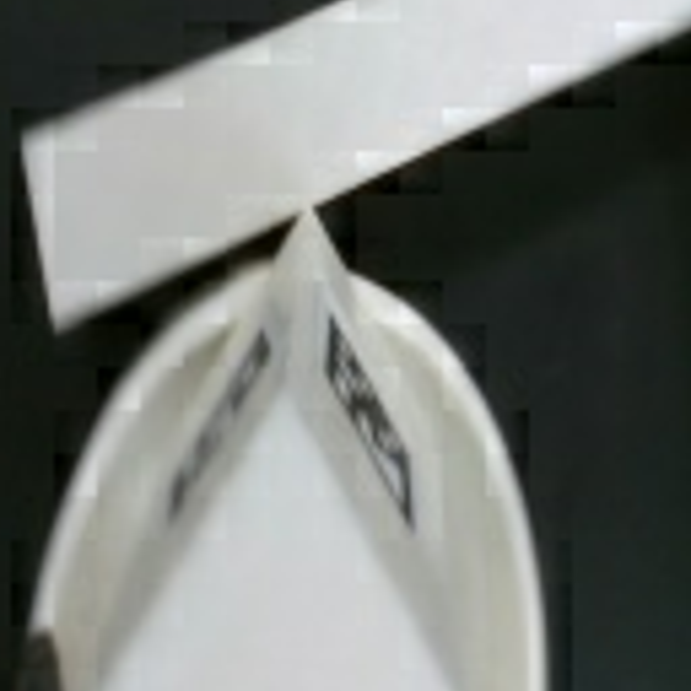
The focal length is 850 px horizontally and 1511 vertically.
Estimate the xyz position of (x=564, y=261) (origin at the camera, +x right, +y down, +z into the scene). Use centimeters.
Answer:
(5.3, -1.1, 20.4)

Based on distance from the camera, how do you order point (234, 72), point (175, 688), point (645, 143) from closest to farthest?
point (175, 688)
point (234, 72)
point (645, 143)

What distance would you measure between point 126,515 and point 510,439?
0.089m

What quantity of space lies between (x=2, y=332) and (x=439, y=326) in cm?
9.7

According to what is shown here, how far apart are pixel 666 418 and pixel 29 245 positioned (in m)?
0.151

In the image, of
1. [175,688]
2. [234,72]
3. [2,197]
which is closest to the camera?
[175,688]

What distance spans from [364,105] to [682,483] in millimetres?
103

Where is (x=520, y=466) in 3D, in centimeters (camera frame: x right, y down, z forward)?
(4.2, 1.6, 20.5)

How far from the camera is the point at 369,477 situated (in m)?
0.117

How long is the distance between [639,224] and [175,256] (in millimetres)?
114

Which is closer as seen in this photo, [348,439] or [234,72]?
[348,439]

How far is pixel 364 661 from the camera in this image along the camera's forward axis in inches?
4.17

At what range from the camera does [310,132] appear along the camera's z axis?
0.163 m

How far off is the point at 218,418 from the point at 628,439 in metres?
0.118

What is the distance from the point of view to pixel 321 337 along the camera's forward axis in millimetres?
128

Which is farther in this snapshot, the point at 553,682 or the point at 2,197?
the point at 553,682

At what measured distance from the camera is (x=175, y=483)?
0.135 meters

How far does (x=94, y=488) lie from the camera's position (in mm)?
162

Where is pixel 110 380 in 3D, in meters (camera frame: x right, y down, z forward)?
(-0.052, 0.004, 0.190)

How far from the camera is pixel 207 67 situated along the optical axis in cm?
15.9

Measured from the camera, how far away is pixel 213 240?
0.162 meters

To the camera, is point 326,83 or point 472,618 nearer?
point 326,83

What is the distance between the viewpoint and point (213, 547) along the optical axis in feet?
0.338
